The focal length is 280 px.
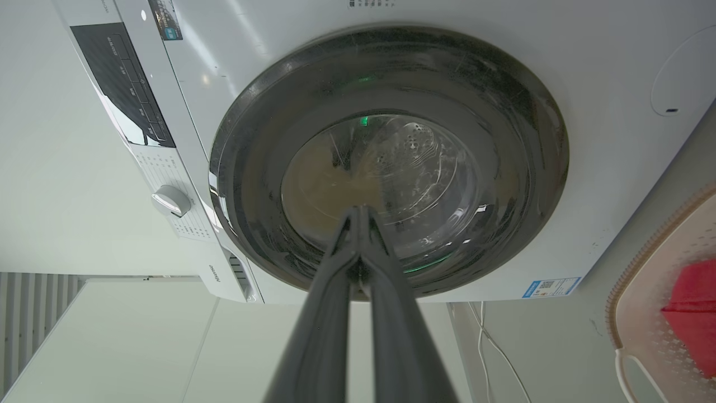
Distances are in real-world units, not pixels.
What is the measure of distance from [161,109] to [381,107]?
0.291 m

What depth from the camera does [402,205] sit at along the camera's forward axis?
492 millimetres

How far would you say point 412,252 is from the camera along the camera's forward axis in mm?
529

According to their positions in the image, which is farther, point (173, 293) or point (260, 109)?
point (173, 293)

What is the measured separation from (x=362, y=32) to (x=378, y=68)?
0.040 m

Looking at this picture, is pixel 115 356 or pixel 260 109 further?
pixel 115 356

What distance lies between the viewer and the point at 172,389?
3.804ft

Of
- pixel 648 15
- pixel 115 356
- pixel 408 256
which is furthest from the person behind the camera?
pixel 115 356

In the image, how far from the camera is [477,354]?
4.013ft

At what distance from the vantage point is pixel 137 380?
117.3 cm

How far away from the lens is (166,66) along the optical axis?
1.081 ft

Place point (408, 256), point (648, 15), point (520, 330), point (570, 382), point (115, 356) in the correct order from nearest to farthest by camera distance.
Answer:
1. point (648, 15)
2. point (408, 256)
3. point (570, 382)
4. point (520, 330)
5. point (115, 356)

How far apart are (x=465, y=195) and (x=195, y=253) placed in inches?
19.45

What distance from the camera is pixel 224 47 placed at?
1.015ft

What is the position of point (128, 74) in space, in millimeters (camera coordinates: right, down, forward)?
(-285, -155, 340)

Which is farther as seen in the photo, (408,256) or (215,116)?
(408,256)

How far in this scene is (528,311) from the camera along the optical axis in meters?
0.851

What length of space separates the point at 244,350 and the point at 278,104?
134.0cm

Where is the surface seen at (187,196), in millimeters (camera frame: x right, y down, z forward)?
(-271, -2, 445)

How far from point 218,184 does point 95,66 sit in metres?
0.214

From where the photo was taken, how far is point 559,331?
0.710 m

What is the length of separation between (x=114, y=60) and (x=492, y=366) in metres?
1.426

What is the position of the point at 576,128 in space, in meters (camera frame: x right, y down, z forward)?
(0.305, -0.096, 0.374)
